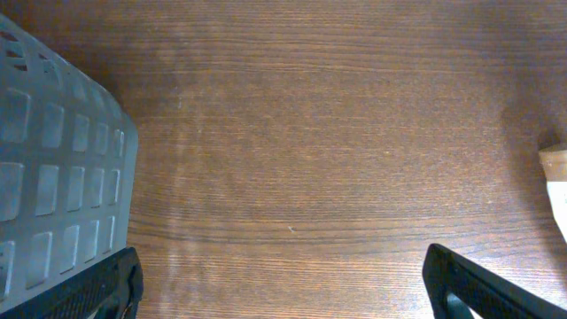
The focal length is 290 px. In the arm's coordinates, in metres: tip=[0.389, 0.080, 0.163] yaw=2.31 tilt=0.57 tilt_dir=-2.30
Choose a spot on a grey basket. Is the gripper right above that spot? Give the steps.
Grey basket: at (69, 134)
Where the gripper would land: (294, 216)
Offset right in the image: about -0.131 m
Offset up in the image: about 0.056 m
Image right, in the arm's axes = (cos(yaw), sin(yaw)) = (cos(2.31), sin(2.31)) = (-0.674, 0.739)
Image up, in the arm's axes = (-sin(yaw), cos(yaw)) = (-0.739, -0.674)
Move = offset right * image right + offset up * image up = -0.131 * (-0.674, 0.739) + 0.056 * (-0.739, -0.674) = (0.047, -0.135) m
New position = tip + move = (0.389, 0.080) + (0.047, -0.135) = (0.436, -0.055) m
Length of the move = sqrt(0.047^2 + (-0.135)^2) = 0.143 m
Lined up (within 0.02 m)? 0.143 >= 0.02, so no
